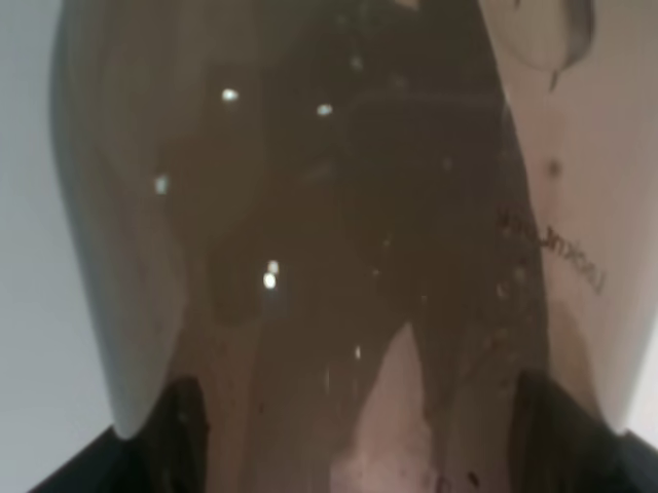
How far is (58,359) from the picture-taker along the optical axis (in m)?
0.245

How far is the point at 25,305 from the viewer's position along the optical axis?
0.245 m

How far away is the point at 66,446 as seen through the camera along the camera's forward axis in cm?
24.1

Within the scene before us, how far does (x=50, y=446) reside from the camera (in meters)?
0.243

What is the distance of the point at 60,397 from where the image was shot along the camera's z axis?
0.802 feet

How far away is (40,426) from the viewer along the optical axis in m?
0.244

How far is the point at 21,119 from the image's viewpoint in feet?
0.806

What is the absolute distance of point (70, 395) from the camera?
0.803 ft
